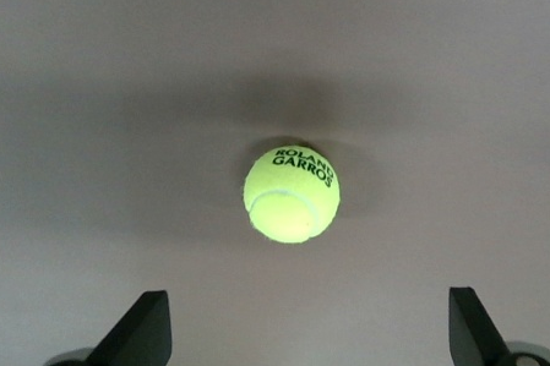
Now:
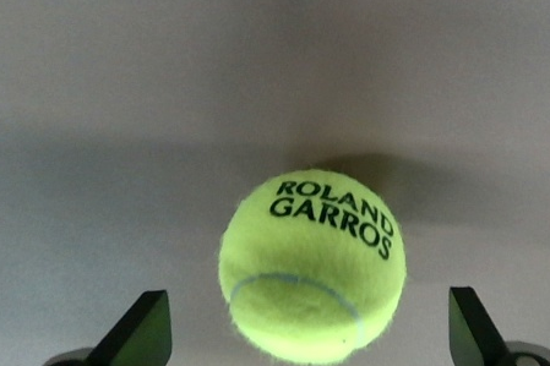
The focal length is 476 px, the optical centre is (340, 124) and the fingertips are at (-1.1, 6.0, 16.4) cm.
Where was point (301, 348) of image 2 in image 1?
[284, 229]
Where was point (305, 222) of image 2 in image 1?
[290, 167]
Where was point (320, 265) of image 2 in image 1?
[297, 187]
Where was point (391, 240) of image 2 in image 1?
[332, 179]
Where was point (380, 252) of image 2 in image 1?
[326, 183]
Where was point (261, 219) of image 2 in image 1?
[268, 166]
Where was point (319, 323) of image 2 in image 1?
[295, 214]
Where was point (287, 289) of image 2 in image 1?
[281, 198]
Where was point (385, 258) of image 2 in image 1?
[328, 186]
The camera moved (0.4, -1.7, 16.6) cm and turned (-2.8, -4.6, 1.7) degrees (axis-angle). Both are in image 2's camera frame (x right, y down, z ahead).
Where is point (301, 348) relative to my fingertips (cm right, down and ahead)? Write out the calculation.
Same point in image 1: (284, 229)
Lens distortion: small
With the camera's turn undone = (284, 229) rotated by (2.8, 4.6, -1.7) degrees = (326, 205)
Parallax in y = 205 - 348 = -143 px
Pixels from centre = 205 - 124 = 81 px
Depth = (focal length · move down - pixels from centre · move ahead) / parallax = (476 · (-1.7) - 81 · 16.6) / (-143) = (-809.2 - 1344.6) / (-143) = -2153.8 / (-143) = 15.1 cm
Right of the camera = (x - centre x) · depth / focal length = (301 - 340) · 15.1 / 476 = -1.2 cm
Down from the camera = (y - centre y) · depth / focal length = (348 - 124) · 15.1 / 476 = 7.1 cm
From the fingertips = (right, down, depth) - fingertips = (-1.2, 7.1, 15.1) - (-1.1, 6.0, 16.4) = (-0.1, 1.1, -1.3) cm
Between the fingers? yes
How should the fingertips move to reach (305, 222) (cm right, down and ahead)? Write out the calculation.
Same point in image 1: (290, 167)
Lens distortion: small
With the camera's turn undone = (290, 167) rotated by (2.8, 4.6, -1.7) degrees = (329, 144)
Parallax in y = 144 - 222 = -78 px
Pixels from centre = 144 - 124 = 20 px
Depth = (focal length · move down - pixels from centre · move ahead) / parallax = (476 · (-1.7) - 20 · 16.6) / (-78) = (-809.2 - 332) / (-78) = -1141.2 / (-78) = 14.6 cm
Right of the camera = (x - centre x) · depth / focal length = (305 - 340) · 14.6 / 476 = -1.1 cm
Down from the camera = (y - centre y) · depth / focal length = (222 - 124) · 14.6 / 476 = 3.0 cm
From the fingertips = (right, down, depth) - fingertips = (-1.1, 3.0, 14.6) - (-1.1, 6.0, 16.4) = (0.0, -3.0, -1.8) cm
Between the fingers? no
